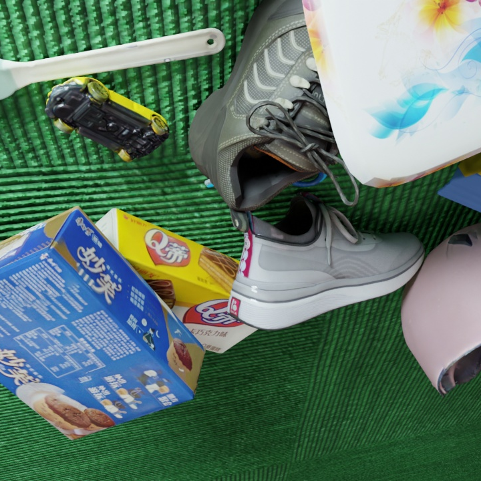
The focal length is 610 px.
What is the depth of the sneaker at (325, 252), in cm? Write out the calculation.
Edges: (228, 312), (423, 247)
Real span across the line of sight ~ 22.9 cm
Span in pixels = sqrt((423 - 228)**2 + (312 - 247)**2) = 206 px
Distance = focal length * real span / span in pixels = 610 * 22.9 / 206 = 67.8 cm
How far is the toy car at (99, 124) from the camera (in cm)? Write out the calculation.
Edges: (51, 89), (157, 148)
Real span across the line of sight ~ 9.8 cm
Span in pixels = sqrt((157 - 51)**2 + (148 - 89)**2) = 121 px
Distance = focal length * real span / span in pixels = 610 * 9.8 / 121 = 49.4 cm
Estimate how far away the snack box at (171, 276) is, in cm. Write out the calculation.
Edges: (112, 208), (234, 345)
Real span across the line of sight ~ 20.6 cm
Span in pixels = sqrt((234 - 112)**2 + (345 - 208)**2) = 183 px
Distance = focal length * real span / span in pixels = 610 * 20.6 / 183 = 68.7 cm
